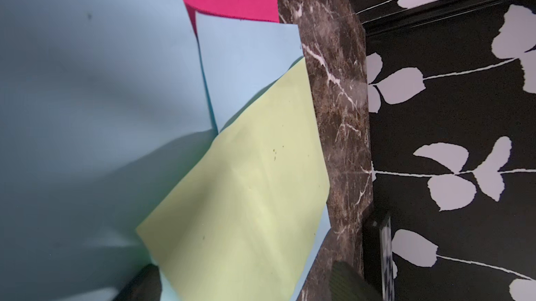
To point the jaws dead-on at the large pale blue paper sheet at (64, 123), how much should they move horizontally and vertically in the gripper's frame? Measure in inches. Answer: Move the gripper 2.3 in to the left and 2.3 in up.
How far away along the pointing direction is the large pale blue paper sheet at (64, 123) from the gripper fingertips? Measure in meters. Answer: Still 0.007 m.
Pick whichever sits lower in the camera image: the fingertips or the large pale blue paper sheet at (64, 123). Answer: In the camera image, the fingertips appear lower than the large pale blue paper sheet at (64, 123).
